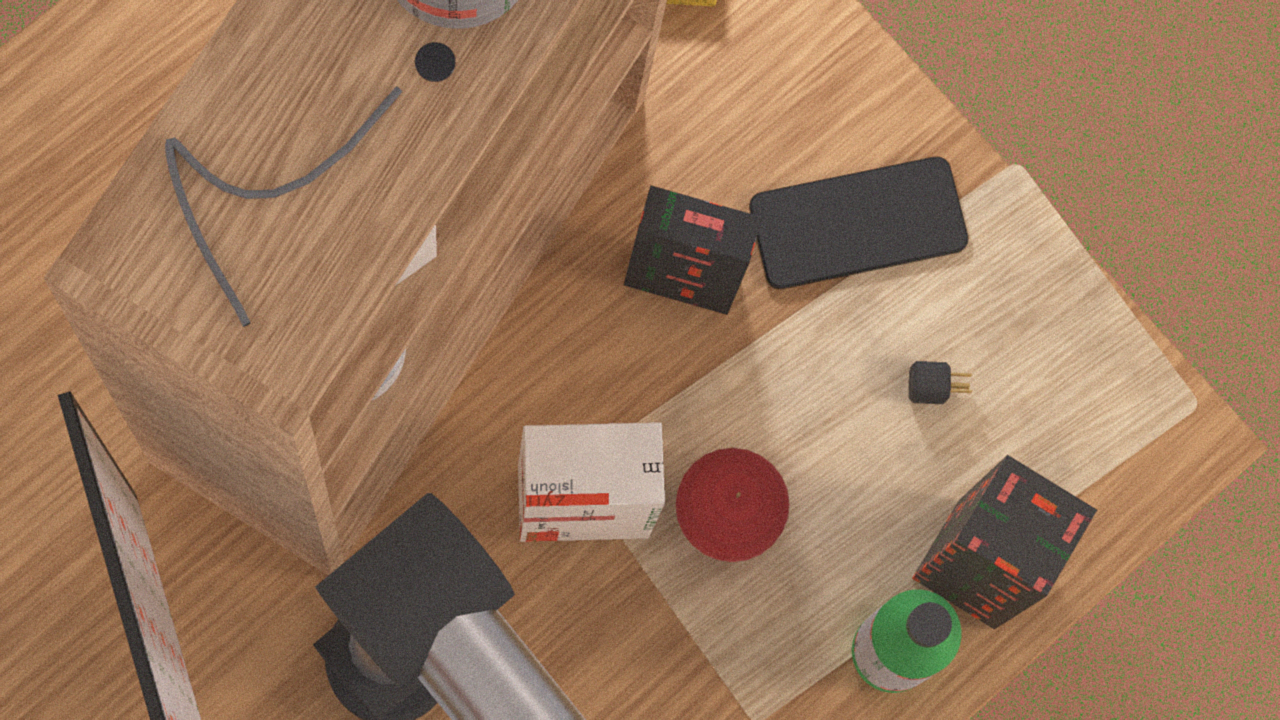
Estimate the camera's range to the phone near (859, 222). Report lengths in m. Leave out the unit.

2.25

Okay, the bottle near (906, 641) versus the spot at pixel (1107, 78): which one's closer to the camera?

bottle near (906, 641)

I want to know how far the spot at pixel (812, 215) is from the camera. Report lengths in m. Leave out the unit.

2.25

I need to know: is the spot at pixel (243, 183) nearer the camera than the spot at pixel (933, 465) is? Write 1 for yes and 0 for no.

1

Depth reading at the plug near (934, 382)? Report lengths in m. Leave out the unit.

2.21

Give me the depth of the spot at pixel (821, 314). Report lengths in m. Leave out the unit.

2.24

